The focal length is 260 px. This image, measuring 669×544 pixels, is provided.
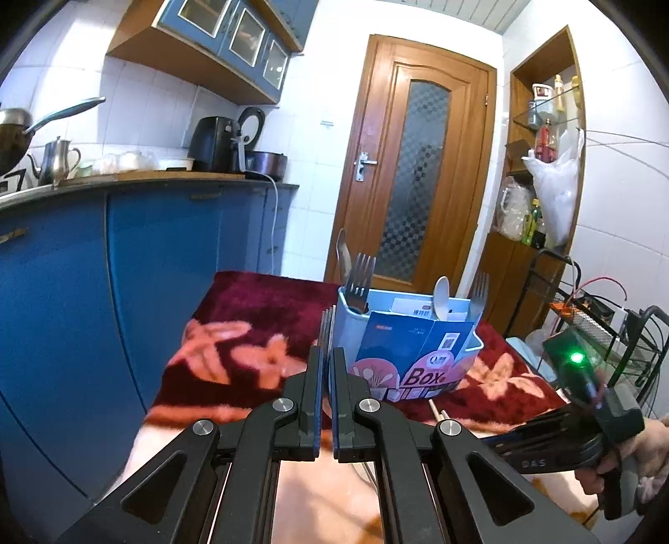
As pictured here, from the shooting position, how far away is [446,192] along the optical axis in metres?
1.346

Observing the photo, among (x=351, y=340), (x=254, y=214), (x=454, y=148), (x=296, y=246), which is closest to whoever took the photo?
(x=351, y=340)

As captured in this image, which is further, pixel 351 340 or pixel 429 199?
pixel 429 199

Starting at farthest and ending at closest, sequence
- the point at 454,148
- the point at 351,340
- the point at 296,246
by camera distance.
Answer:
the point at 296,246
the point at 454,148
the point at 351,340

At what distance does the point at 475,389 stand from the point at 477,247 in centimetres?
137.1

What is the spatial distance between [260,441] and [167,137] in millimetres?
1378

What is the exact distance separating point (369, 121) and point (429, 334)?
1453 millimetres

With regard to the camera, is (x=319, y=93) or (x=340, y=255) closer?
(x=340, y=255)

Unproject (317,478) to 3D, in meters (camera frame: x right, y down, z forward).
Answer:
(-0.009, 0.158, 0.170)

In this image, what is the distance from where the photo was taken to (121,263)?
1.476ft

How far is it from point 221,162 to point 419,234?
3.790 feet

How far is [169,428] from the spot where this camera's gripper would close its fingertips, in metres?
0.179

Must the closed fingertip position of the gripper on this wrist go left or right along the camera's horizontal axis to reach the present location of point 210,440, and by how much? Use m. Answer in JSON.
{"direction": "left", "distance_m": 0.034}

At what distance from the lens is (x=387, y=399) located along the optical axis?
0.876 ft

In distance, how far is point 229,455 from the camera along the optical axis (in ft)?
0.204

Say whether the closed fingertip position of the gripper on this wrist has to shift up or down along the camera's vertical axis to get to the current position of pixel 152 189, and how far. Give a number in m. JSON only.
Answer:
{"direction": "up", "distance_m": 0.268}

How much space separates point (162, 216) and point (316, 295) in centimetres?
45.3

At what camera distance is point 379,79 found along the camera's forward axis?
3.813ft

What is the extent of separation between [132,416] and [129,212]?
579 millimetres

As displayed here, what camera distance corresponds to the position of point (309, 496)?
0.500 ft

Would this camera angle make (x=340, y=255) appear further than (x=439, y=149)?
No

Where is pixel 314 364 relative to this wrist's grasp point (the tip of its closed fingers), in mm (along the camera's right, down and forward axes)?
(-6, -2, -25)

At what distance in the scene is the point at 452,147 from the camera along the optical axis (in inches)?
48.96

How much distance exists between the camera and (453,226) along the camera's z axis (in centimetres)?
140.6

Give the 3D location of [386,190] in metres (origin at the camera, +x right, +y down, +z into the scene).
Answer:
(0.335, -0.556, 1.405)

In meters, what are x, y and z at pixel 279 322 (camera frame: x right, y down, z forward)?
(-0.075, 0.055, 0.385)

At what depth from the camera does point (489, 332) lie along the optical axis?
46.5 cm
